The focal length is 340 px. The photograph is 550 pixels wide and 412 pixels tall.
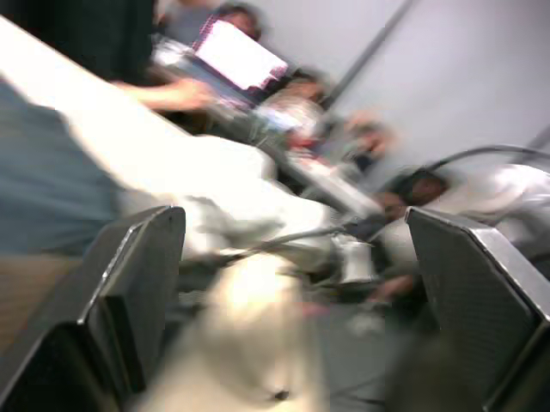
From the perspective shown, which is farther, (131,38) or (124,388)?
(131,38)

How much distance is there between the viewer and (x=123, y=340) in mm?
63

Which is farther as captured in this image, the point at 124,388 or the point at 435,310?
the point at 435,310

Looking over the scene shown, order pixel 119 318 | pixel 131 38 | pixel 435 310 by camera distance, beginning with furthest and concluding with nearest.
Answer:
pixel 131 38, pixel 435 310, pixel 119 318

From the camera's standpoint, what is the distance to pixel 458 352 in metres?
0.08

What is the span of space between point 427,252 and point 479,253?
0.99 inches

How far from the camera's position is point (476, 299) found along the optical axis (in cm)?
7.0

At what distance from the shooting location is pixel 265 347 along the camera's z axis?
375 mm

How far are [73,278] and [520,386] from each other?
0.08 metres

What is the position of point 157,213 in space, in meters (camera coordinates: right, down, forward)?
(-0.029, 0.002, 0.084)

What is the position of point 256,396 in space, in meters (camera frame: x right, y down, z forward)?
(-0.016, 0.181, 0.319)

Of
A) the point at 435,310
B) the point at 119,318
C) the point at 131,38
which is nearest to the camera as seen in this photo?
the point at 119,318

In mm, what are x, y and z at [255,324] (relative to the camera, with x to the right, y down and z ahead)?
(-20, 137, 391)

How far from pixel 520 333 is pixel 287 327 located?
15.27 inches

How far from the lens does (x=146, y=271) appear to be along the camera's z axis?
7.2 cm

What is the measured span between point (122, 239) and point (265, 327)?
35.8cm

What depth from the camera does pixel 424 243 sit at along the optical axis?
96 millimetres

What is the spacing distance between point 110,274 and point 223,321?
32.5cm

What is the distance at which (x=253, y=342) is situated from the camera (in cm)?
36.9

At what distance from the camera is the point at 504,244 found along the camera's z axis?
70 millimetres

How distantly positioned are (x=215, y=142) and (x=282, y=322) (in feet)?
1.21

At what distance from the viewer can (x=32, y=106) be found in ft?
1.50

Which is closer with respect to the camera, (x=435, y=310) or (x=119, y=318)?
(x=119, y=318)
